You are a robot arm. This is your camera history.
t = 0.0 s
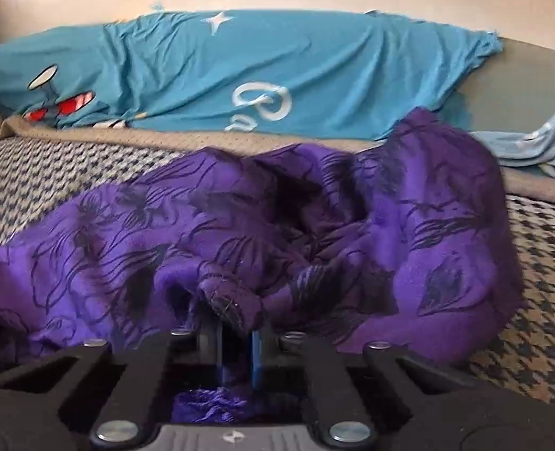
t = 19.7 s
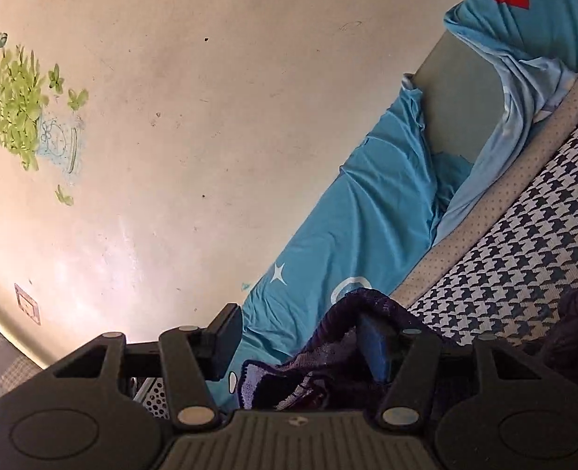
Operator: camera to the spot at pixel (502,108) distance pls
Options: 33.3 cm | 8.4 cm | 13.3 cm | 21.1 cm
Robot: 33.3 cm
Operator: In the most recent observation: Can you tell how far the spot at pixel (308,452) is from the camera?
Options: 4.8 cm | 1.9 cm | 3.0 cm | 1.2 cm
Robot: 4.8 cm
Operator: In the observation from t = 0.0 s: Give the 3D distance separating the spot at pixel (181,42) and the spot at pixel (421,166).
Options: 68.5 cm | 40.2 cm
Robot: 40.2 cm
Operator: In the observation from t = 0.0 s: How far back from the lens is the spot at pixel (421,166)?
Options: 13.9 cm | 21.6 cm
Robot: 21.6 cm
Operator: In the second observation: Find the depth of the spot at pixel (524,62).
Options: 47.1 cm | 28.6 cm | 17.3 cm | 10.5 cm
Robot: 28.6 cm
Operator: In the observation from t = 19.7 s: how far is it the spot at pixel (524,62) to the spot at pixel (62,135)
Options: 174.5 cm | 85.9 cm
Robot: 85.9 cm
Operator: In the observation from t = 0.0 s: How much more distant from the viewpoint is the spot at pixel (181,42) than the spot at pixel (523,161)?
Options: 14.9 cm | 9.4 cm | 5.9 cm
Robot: 9.4 cm
